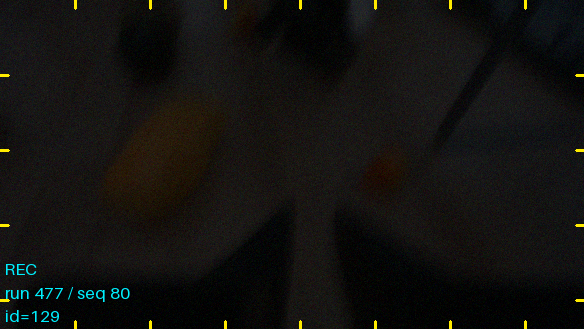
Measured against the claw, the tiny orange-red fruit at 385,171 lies right.
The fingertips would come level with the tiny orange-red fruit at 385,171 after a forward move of 12.0 centimetres.
